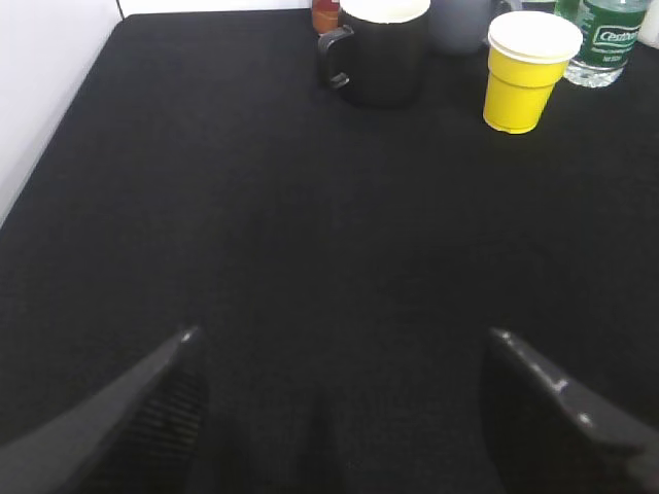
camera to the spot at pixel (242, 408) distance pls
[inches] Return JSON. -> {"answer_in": 11.4}
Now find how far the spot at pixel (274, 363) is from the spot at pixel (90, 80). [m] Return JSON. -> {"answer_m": 0.381}
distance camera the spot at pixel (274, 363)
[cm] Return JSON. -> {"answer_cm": 30.6}
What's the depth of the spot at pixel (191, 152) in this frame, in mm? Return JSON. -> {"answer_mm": 441}
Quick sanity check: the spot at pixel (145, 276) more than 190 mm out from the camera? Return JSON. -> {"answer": true}
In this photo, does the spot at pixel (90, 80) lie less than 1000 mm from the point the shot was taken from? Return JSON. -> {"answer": true}
